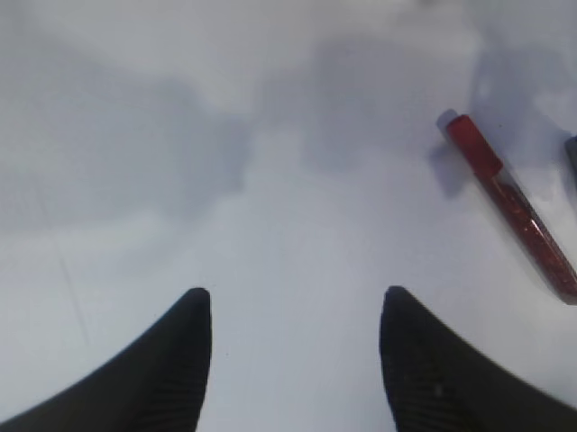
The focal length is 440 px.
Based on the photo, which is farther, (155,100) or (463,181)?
(463,181)

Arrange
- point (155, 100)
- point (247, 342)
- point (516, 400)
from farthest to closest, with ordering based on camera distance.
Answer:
point (247, 342) → point (155, 100) → point (516, 400)

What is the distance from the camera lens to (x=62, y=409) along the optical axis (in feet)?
0.219

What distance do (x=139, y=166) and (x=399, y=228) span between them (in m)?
0.130

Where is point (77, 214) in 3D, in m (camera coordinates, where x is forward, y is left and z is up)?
(0.198, 0.094, -0.006)

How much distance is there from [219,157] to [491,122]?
13.7cm

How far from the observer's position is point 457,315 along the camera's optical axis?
239 millimetres

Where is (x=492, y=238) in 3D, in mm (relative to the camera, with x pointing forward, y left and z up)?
(236, -108, -19)

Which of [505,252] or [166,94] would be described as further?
[505,252]

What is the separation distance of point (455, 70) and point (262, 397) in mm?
189

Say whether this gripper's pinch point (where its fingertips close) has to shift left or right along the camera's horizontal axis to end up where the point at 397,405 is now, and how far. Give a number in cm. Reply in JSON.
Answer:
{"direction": "right", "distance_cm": 2.3}

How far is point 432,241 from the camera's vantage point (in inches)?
9.07

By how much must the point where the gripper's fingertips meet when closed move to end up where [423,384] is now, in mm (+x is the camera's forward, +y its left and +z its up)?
(-32, -24, -5)

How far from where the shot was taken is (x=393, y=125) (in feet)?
0.713

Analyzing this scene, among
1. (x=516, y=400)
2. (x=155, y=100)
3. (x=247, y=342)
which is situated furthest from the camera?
(x=247, y=342)

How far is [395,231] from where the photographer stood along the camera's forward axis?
0.226m

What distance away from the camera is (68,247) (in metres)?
0.200

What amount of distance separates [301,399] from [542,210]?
0.161 metres

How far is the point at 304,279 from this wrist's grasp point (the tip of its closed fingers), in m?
0.101

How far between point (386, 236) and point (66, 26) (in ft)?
0.568

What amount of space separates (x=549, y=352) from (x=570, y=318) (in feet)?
0.074

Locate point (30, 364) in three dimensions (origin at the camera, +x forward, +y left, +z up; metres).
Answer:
(0.204, 0.118, -0.074)

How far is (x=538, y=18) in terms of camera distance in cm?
22.1

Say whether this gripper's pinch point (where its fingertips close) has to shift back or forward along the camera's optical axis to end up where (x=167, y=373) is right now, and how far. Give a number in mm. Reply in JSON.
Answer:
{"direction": "back", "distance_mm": 38}

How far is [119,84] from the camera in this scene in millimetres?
193

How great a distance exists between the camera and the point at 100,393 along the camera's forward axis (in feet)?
0.234

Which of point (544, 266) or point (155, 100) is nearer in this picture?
point (155, 100)
